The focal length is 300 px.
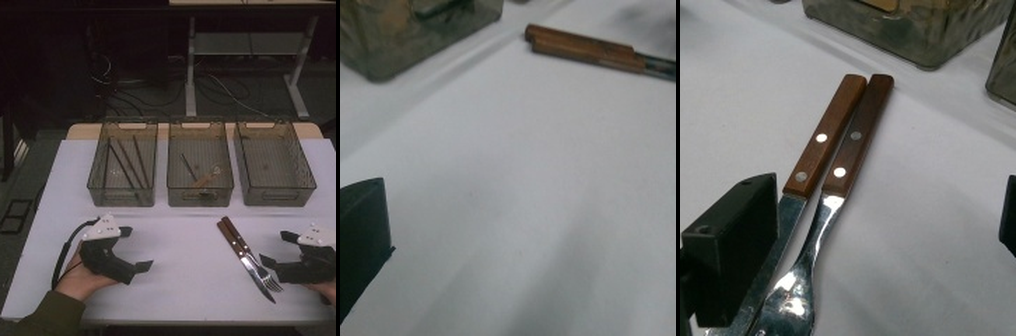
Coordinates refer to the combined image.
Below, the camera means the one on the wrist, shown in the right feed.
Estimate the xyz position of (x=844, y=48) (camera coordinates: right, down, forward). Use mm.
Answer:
(-3, -97, 246)

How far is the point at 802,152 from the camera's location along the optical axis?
0.177 meters

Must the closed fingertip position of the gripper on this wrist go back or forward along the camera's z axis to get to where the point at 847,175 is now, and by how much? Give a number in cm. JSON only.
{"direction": "forward", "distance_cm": 4.0}

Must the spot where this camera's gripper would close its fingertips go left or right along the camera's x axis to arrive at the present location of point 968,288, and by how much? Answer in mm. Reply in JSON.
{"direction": "right", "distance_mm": 37}

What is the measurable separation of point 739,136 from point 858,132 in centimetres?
7.5

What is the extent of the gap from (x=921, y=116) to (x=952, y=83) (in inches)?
1.65

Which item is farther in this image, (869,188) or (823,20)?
(823,20)

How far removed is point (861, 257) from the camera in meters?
0.135

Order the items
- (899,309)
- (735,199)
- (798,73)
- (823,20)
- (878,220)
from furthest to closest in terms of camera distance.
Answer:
(823,20)
(798,73)
(878,220)
(899,309)
(735,199)

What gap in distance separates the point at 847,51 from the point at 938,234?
0.167m

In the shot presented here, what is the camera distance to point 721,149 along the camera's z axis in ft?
0.602

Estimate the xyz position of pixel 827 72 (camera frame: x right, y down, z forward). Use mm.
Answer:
(-15, -71, 226)

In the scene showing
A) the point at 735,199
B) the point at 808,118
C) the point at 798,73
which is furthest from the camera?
the point at 798,73

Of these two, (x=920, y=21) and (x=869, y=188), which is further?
(x=920, y=21)

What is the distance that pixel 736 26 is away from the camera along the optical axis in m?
0.283

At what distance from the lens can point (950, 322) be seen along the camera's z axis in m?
0.115

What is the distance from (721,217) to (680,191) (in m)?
0.113

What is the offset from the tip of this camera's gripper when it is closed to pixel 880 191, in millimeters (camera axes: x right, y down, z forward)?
(4, 3, 44)

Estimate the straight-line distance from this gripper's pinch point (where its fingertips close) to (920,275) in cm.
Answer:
4.4

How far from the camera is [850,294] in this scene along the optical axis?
0.125m

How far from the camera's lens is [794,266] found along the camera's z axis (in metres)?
0.131

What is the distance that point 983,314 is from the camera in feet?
0.381

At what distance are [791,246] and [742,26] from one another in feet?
0.756

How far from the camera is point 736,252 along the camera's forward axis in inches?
2.80

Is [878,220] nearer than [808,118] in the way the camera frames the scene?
Yes

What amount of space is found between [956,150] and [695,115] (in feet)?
0.552

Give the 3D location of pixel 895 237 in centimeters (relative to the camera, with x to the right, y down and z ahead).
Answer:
(2.2, 3.2, 14.0)
